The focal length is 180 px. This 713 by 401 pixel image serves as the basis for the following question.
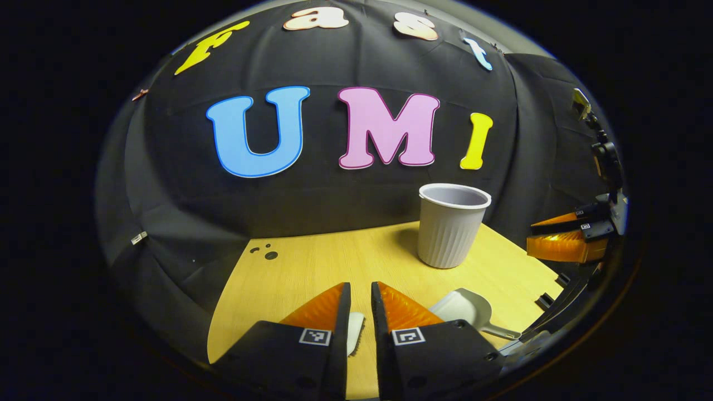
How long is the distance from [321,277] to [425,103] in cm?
73.1

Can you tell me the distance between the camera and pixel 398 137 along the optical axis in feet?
1.689

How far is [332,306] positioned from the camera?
0.103 m

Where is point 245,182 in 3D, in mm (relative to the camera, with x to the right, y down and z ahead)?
(-361, -75, 505)

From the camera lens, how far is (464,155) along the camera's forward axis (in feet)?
1.945

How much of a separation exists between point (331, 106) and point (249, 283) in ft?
2.279

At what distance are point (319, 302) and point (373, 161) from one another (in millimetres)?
523

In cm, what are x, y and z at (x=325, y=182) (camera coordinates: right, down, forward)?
(-9.9, -7.2, 56.8)

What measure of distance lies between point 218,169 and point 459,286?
2.870 feet

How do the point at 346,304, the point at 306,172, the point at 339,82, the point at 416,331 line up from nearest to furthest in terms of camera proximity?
the point at 416,331
the point at 346,304
the point at 339,82
the point at 306,172

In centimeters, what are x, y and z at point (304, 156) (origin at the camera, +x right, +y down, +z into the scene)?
(-15.4, -15.6, 50.5)

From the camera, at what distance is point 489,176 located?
2.204 feet

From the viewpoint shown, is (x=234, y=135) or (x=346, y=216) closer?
(x=234, y=135)

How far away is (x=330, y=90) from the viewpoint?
0.396 metres

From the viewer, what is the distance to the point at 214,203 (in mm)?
499

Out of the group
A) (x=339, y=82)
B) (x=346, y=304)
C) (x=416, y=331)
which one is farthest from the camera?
(x=339, y=82)

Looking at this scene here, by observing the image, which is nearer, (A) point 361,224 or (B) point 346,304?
(B) point 346,304

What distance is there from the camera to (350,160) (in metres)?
0.531

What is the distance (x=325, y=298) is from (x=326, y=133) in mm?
481

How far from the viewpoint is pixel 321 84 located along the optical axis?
0.378 m

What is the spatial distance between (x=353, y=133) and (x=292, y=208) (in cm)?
34.3

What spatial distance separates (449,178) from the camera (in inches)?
24.91
